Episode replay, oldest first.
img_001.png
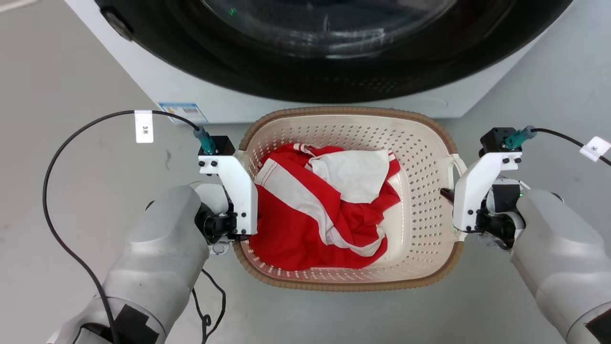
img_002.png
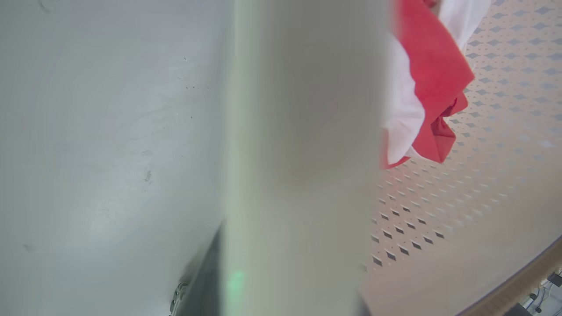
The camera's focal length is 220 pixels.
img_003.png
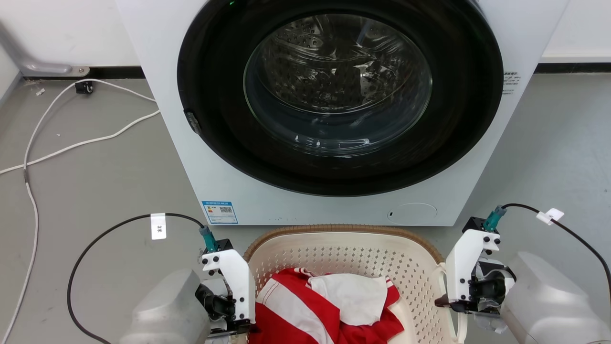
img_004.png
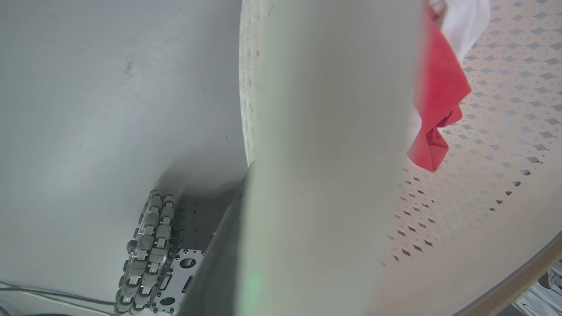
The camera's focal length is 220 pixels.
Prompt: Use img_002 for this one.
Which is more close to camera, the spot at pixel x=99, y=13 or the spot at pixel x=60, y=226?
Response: spot at pixel x=99, y=13

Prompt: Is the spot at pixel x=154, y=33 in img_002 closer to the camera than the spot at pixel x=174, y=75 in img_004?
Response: yep

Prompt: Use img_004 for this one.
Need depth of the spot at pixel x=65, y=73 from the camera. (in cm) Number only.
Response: 32.5

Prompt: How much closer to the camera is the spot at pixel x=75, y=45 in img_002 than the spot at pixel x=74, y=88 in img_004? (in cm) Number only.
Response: 4.5

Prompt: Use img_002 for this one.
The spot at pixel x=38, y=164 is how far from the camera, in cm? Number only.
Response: 32.6

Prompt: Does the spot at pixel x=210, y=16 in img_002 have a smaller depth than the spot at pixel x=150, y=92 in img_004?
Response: yep

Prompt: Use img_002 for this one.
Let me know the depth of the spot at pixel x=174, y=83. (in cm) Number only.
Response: 33.9

